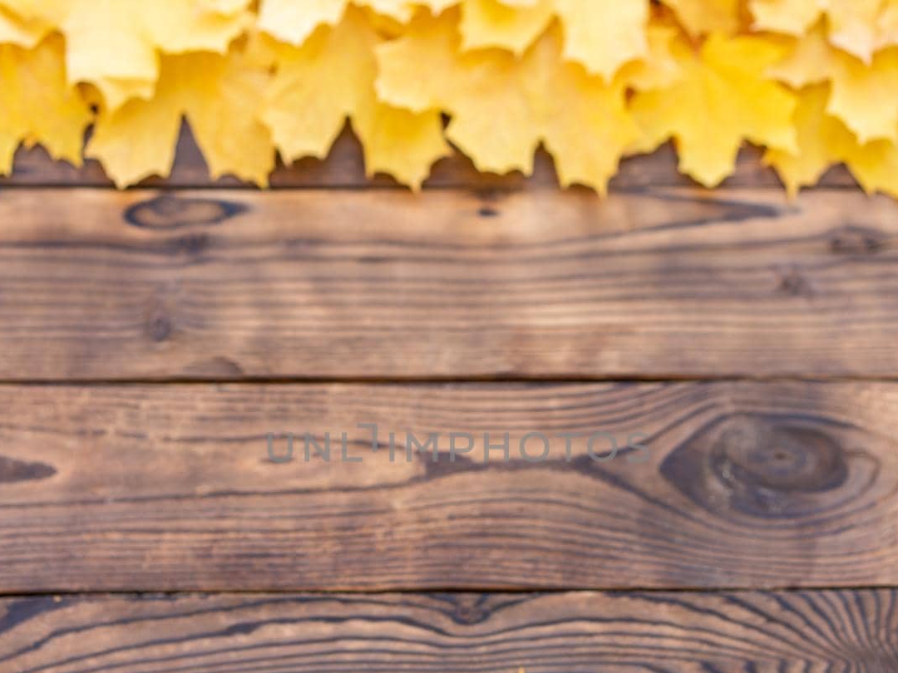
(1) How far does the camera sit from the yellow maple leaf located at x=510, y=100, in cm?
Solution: 54.3 centimetres
